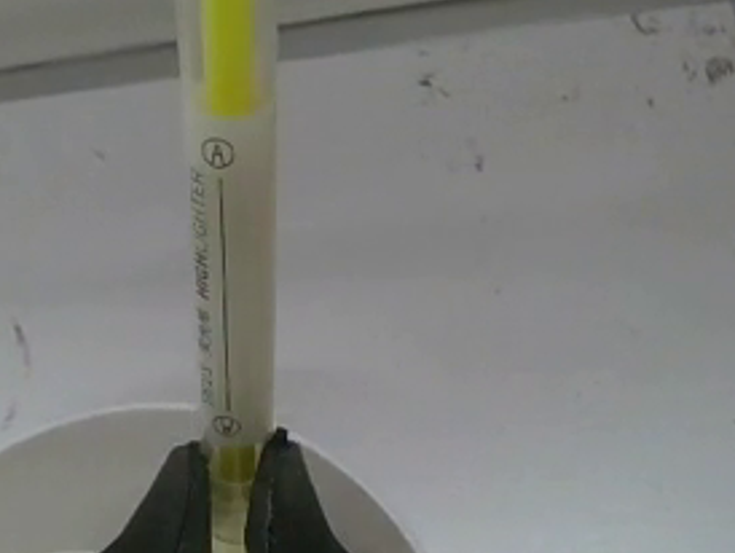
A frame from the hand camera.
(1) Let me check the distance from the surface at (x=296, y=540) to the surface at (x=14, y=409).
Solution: ~28 cm.
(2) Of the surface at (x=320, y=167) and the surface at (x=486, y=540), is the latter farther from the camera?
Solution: No.
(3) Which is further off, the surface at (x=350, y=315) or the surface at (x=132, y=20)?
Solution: The surface at (x=132, y=20).
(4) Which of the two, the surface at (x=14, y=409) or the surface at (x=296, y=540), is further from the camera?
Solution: The surface at (x=14, y=409).
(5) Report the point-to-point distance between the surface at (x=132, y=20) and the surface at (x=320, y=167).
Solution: ~12 cm.
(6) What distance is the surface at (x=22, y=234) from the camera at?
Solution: ~40 cm.
